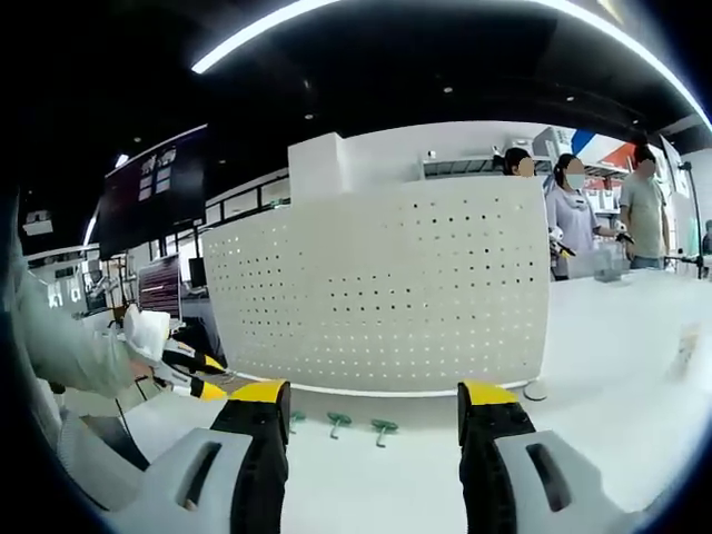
The camera's distance to the surface at (x=225, y=190) is greater than its distance to the surface at (x=550, y=178) by 172 centimetres.
Measured from the camera, the surface at (x=251, y=255) is 43 centimetres away.
distance from the surface at (x=294, y=144) to the surface at (x=225, y=190) is roughly 212 centimetres
Going straight from the surface at (x=220, y=203) to the surface at (x=274, y=294) covers 495 centimetres.
The 3D distance between the surface at (x=251, y=255) and the surface at (x=229, y=297) comes to 13 centimetres.
The scene depth at the surface at (x=294, y=144) is 287 centimetres.
